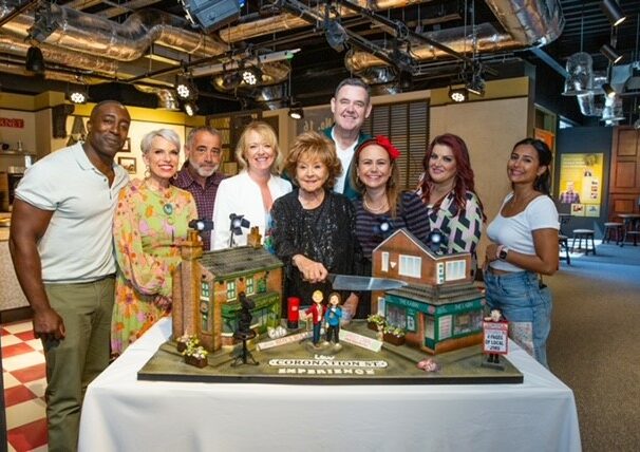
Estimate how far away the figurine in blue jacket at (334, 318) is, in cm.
159.6
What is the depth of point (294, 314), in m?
1.736
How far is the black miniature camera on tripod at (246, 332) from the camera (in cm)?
147.8
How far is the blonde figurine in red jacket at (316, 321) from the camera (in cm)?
159.8
